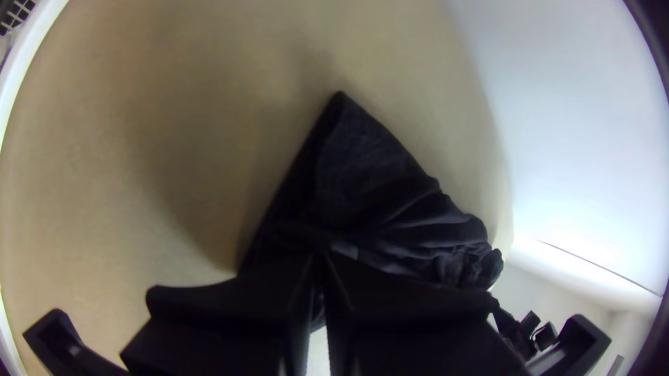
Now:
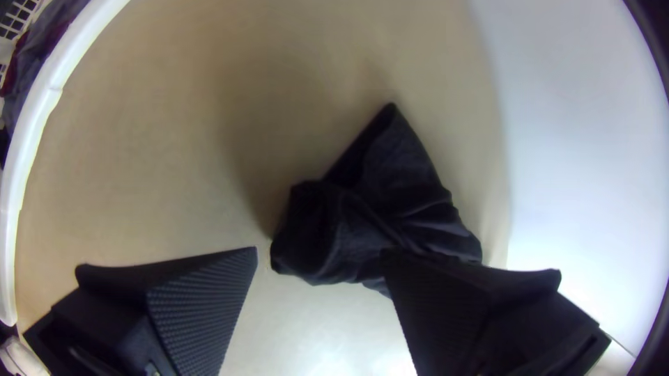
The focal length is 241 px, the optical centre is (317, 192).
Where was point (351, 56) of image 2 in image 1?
[276, 47]
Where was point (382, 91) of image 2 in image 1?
[325, 79]
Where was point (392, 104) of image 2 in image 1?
[341, 93]
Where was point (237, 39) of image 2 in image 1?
[137, 65]
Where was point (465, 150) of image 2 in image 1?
[446, 126]
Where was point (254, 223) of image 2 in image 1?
[205, 264]
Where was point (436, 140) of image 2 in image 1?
[408, 122]
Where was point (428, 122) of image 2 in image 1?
[394, 103]
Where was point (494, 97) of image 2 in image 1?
[467, 61]
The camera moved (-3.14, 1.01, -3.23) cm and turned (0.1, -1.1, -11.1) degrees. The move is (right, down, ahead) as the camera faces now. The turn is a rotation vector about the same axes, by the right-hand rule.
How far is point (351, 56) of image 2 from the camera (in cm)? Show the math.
In image 1: (276, 47)
Lens distortion: too large to triangulate
Estimated depth ≈ 16.3 cm
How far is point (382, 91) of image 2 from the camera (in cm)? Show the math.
In image 1: (325, 79)
Lens distortion: too large to triangulate
Estimated depth ≈ 18.6 cm
